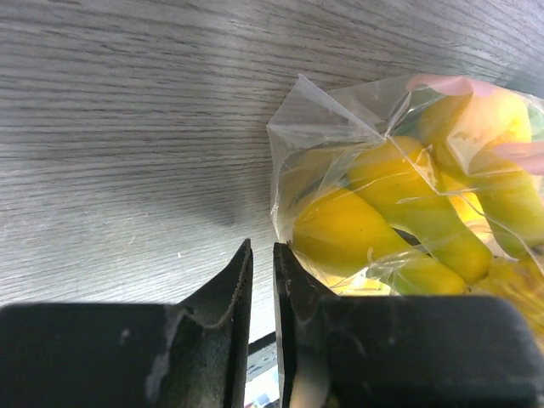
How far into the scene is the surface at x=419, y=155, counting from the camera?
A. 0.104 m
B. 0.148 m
B
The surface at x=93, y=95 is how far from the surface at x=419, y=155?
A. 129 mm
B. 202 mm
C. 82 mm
A
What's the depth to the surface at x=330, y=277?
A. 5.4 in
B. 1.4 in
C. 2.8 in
A
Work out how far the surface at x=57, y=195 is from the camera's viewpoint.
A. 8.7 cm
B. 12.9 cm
A
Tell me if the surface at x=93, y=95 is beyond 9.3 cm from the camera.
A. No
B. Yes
A
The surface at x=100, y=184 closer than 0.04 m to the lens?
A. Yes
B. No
B
